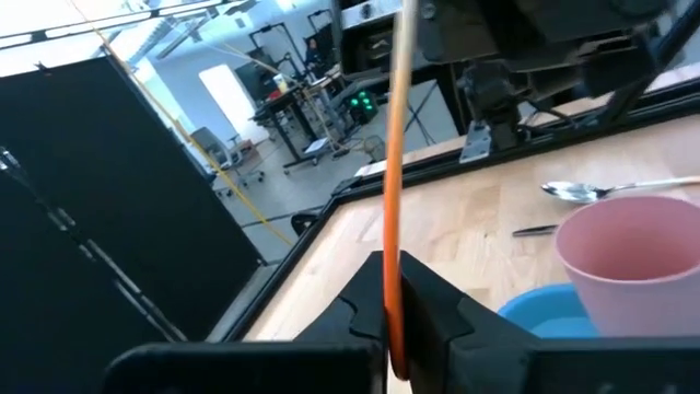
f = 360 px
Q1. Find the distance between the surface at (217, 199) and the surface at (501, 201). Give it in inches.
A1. 90.5 inches

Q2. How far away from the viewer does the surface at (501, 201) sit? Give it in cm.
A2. 49.1 centimeters

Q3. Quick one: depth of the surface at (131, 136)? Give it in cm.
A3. 205.6 centimeters

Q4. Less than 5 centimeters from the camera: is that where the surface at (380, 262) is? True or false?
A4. False

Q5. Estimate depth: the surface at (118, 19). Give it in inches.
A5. 148.0 inches

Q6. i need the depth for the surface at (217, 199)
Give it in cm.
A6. 247.7 centimeters

